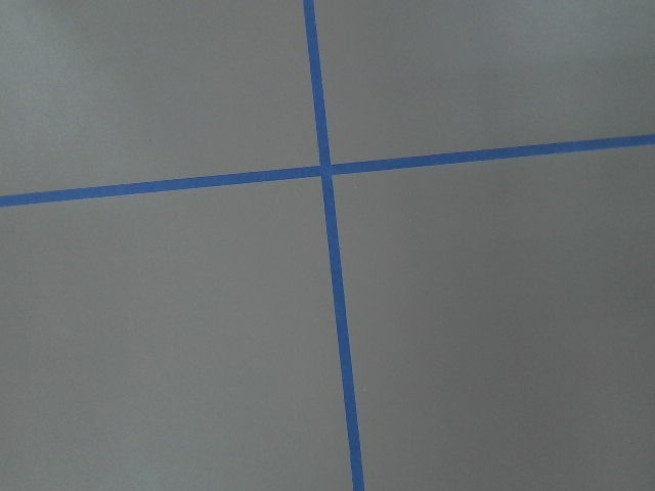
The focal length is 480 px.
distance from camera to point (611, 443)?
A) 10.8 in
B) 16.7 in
B
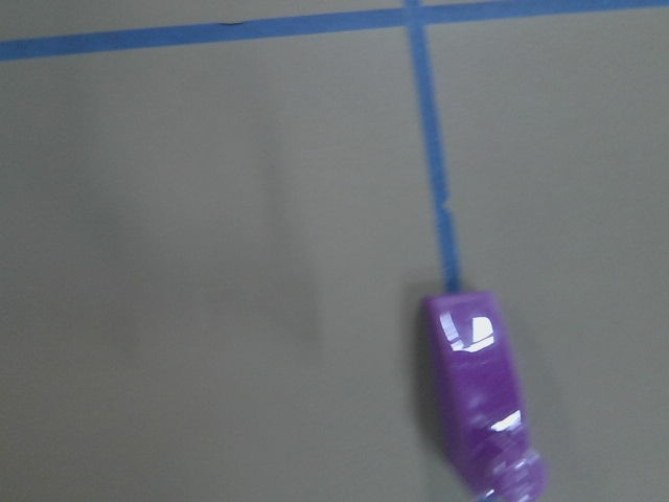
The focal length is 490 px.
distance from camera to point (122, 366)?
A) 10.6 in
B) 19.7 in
A
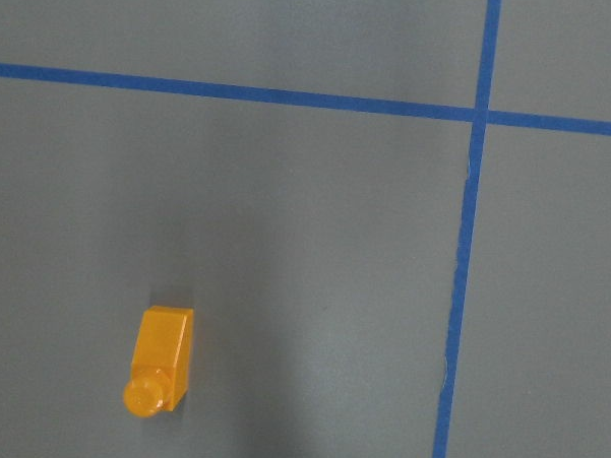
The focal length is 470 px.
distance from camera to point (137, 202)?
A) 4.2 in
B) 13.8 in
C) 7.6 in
B
